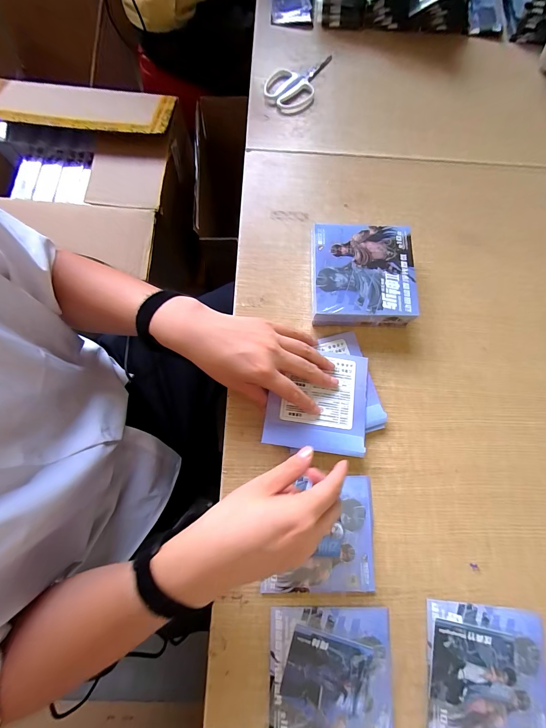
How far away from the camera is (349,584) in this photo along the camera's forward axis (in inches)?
13.43

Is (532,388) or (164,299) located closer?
(164,299)

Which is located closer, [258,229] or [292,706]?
[292,706]

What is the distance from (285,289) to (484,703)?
553mm

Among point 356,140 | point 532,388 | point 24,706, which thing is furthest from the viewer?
point 356,140

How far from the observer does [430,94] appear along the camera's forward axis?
56.0 cm

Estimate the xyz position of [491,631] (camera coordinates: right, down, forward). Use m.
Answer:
(0.256, 0.313, 0.329)

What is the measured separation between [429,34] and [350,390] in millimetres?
712

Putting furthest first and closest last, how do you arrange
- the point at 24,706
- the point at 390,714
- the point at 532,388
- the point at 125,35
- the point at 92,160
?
1. the point at 125,35
2. the point at 92,160
3. the point at 532,388
4. the point at 390,714
5. the point at 24,706

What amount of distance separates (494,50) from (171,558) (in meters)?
0.954

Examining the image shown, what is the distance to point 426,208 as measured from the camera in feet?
1.590

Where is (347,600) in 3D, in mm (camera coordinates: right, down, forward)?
(91, 283, 344)

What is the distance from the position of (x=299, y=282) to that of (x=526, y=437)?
382 millimetres

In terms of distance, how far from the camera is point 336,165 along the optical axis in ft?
1.688

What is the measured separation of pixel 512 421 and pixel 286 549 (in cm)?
36.3

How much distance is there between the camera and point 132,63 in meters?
1.105

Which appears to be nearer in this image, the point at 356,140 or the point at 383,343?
the point at 383,343

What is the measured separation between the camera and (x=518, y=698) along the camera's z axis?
0.311 m

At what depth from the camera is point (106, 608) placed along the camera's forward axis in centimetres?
25.9

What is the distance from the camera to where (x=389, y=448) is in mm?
391

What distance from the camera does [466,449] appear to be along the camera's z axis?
0.391m

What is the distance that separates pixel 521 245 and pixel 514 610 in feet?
1.660

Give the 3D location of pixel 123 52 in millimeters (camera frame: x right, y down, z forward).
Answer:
(-497, -1042, 1084)
